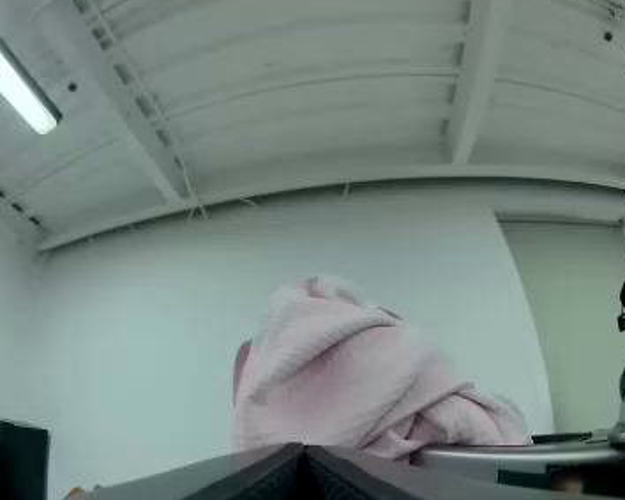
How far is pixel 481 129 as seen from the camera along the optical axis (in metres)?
1.733

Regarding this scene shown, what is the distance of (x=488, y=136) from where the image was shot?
1768 mm

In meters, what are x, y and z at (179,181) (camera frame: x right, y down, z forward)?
(-0.973, -0.544, 1.890)

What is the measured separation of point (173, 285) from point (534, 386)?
2.281 meters

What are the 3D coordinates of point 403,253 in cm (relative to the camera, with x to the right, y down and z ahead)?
(55.8, 1.0, 162.5)

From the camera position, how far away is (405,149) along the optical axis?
1.898 metres

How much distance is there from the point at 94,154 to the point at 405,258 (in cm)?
232.0

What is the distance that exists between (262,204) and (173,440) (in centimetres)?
169.1

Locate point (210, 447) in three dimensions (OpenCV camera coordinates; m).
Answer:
(-0.520, 0.984, 1.054)

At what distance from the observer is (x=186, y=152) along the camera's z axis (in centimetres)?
183.3

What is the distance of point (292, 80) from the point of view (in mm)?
1512

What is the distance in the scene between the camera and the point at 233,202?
2090 millimetres

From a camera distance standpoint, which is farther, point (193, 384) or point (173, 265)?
point (173, 265)

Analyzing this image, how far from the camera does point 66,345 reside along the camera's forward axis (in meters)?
1.532

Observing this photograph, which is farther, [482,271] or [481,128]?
[481,128]

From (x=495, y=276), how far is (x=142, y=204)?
8.505 ft

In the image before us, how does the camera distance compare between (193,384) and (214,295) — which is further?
(214,295)

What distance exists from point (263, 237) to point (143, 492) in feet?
5.977

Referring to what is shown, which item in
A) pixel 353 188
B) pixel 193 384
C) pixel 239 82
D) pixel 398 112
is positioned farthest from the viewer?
pixel 353 188

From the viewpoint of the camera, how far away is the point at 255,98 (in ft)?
5.186

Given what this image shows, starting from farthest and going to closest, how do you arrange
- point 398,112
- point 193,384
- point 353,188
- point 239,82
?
1. point 353,188
2. point 398,112
3. point 239,82
4. point 193,384

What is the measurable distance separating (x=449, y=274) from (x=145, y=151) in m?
2.014

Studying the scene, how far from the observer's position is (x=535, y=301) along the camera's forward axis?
1.514m
